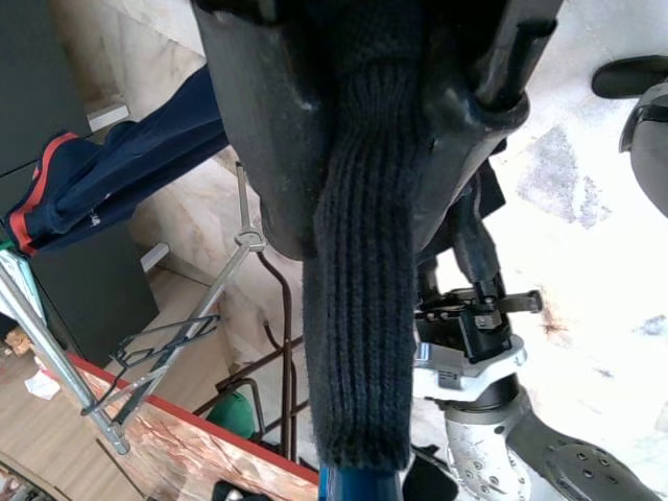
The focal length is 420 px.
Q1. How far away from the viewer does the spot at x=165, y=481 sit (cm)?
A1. 110.1 centimeters.

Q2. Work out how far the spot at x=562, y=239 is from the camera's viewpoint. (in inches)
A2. 37.4 inches.

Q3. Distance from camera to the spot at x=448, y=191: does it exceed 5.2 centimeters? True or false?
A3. True.

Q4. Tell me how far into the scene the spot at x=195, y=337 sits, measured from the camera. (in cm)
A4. 69.7 centimeters.

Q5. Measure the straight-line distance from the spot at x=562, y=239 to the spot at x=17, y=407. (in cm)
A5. 161.7 centimeters.

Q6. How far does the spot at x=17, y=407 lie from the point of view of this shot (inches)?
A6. 50.0 inches.

